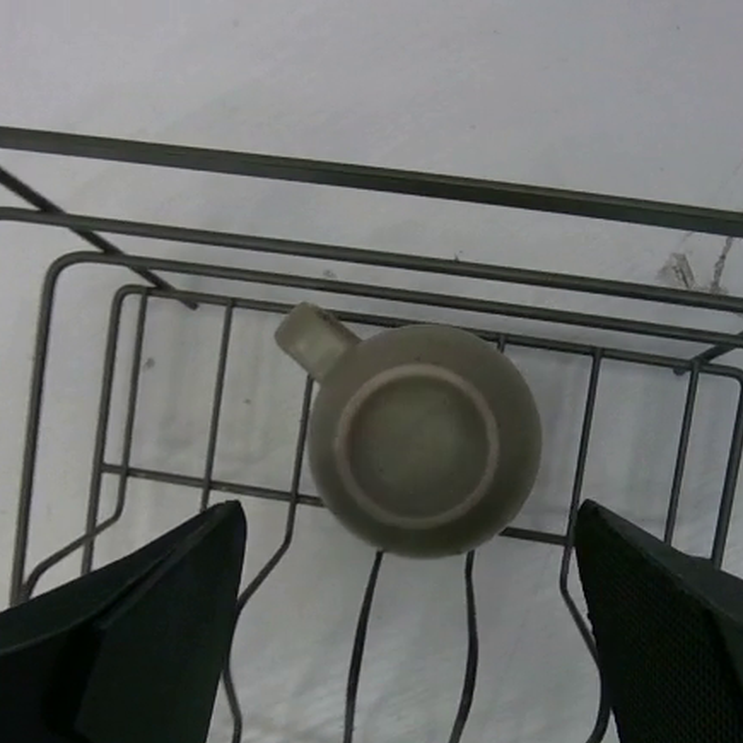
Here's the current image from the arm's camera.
In this image, is the olive-grey mug at 424,441 less than 2 inches from the tips of the fingers?
=> Yes
